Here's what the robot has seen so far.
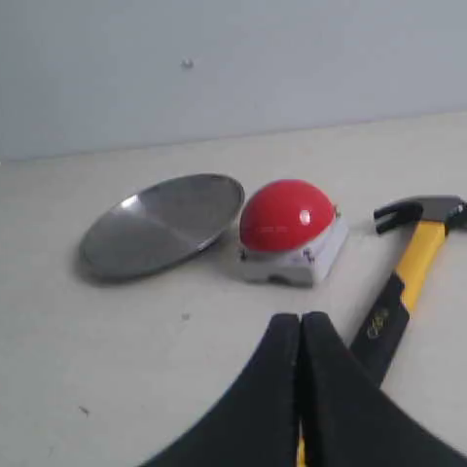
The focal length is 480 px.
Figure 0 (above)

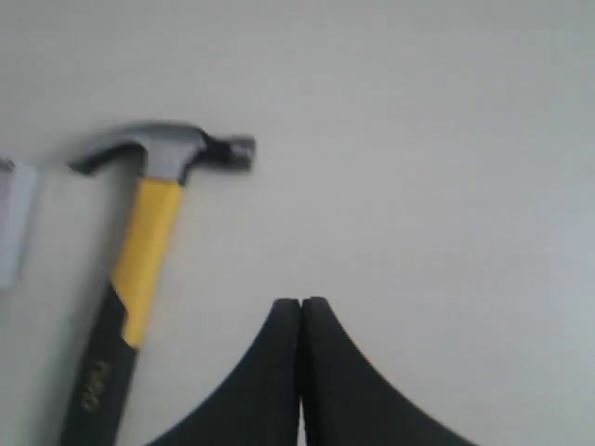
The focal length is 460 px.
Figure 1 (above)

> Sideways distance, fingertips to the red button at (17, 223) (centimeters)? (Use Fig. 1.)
Left by 17.6 cm.
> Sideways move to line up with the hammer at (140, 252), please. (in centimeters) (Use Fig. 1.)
Left by 9.1 cm.
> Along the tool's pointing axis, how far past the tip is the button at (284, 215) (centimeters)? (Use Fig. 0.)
30.4 cm.
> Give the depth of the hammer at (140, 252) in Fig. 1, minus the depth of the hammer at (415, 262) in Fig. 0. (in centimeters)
-12.3 cm.
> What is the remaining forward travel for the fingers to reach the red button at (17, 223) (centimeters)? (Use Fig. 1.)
17.1 cm.
